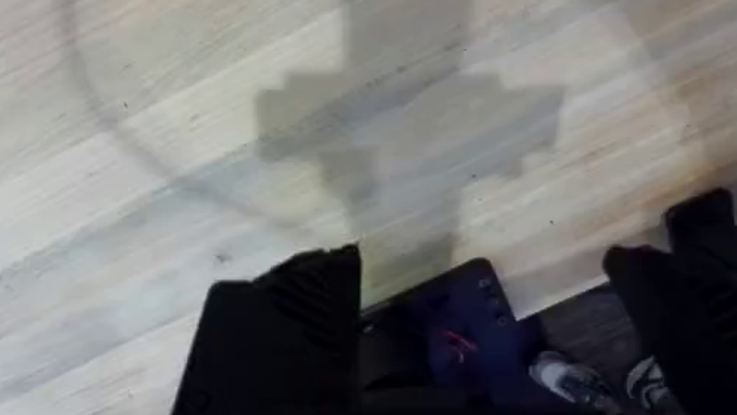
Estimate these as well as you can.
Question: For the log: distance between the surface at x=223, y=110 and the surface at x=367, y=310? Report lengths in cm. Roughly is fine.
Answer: 18

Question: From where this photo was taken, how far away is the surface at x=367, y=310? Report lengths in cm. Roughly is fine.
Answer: 40

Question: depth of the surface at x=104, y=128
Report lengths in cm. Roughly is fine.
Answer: 32

